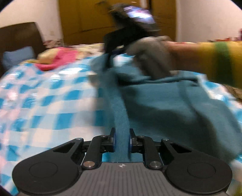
Relative to the camera, the spot at (47, 53) is deeper than the blue-checked sheet at (45, 98) by 28 centimeters.
Of the spot at (59, 173) and the spot at (42, 127), the more distant from the viewpoint is the spot at (42, 127).
The spot at (179, 79) appears at a camera distance of 36 centimeters.
Between the spot at (111, 141) and the spot at (91, 19), the one lying at greater depth is the spot at (91, 19).
In this image, the depth of the spot at (196, 50) is roughly 15 centimeters.
The vector from the spot at (179, 79) to the blue-checked sheet at (45, 98) has a length of 50 centimeters.
